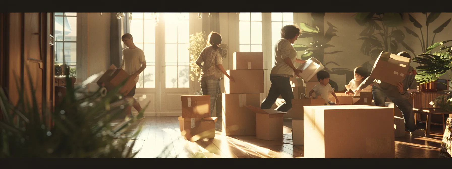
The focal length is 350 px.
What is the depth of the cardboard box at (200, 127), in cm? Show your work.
Opposite edges: (178, 119), (217, 120)
True span ≈ 38.4 cm
Span in the image = √((217 - 178)² + (120 - 119)²) = 39 px
Depth = focal length × true span / span in the image = 350 × 38.4 / 39 = 344.6 cm
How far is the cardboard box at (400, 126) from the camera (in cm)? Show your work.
Opposite edges: (398, 116), (399, 137)
True span ≈ 20.3 cm
Span in the image = √((399 - 398)² + (137 - 116)²) = 21 px
Depth = focal length × true span / span in the image = 350 × 20.3 / 21 = 338.3 cm
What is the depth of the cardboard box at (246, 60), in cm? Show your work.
Opposite edges: (233, 60), (263, 60)
True span ≈ 33.2 cm
Span in the image = 263 - 233 = 30 px
Depth = focal length × true span / span in the image = 350 × 33.2 / 30 = 387.3 cm
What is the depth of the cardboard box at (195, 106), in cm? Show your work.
Opposite edges: (181, 106), (210, 106)
True span ≈ 28.3 cm
Span in the image = 210 - 181 = 29 px
Depth = focal length × true span / span in the image = 350 × 28.3 / 29 = 341.6 cm
